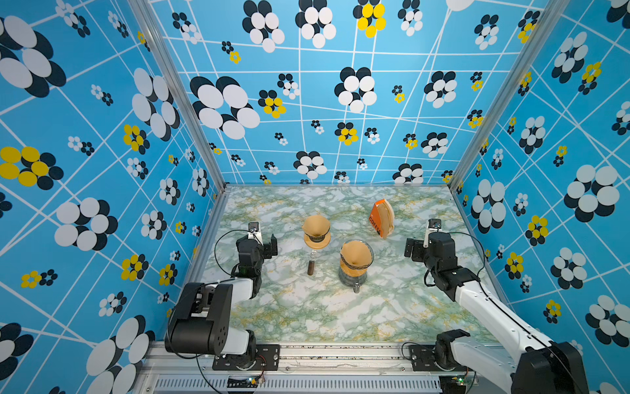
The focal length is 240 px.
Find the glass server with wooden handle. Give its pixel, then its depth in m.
(311, 265), 0.880 m
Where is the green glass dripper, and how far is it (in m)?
(314, 239), 0.898 m
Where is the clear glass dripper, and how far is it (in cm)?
(357, 254), 81.8 cm
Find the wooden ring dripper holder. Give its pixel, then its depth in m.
(322, 245), 0.880 m
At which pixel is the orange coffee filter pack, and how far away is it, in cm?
(381, 217), 99.9 cm
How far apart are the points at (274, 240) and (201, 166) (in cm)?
53.5
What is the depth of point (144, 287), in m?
0.748
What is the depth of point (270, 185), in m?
1.267
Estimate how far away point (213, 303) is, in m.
0.466
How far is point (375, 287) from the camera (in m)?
0.899
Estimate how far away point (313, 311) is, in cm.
84.8
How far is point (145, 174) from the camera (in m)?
0.750
